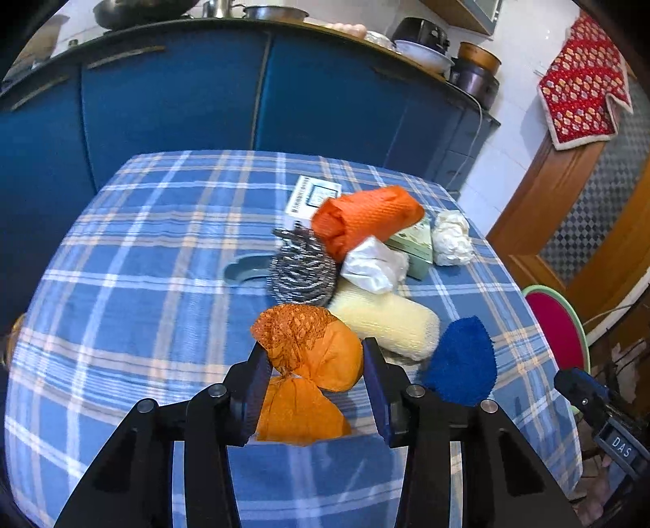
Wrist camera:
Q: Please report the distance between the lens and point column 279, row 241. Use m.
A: 0.220
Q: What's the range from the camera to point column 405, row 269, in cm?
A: 20.1
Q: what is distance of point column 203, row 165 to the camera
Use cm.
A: 29.1
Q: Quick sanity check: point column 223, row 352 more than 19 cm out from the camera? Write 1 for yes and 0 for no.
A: 0
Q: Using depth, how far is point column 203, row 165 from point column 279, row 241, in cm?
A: 18.5
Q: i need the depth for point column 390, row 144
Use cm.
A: 71.7
